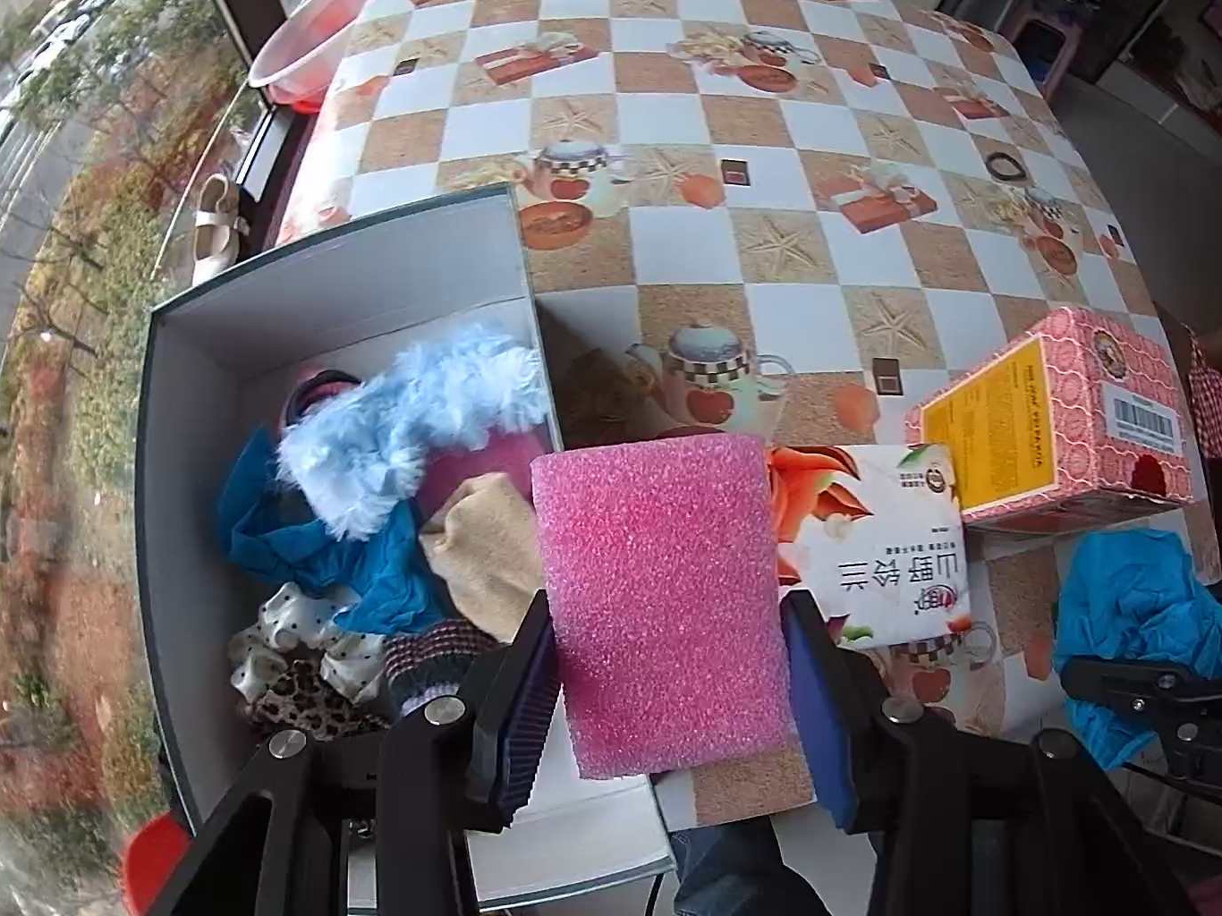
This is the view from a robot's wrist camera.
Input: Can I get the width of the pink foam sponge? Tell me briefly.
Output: Something like 4.3 centimeters.
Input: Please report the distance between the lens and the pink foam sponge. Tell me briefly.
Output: Maybe 10.2 centimeters.
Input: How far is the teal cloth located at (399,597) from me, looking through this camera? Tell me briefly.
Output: It's roughly 22.6 centimeters from the lens.
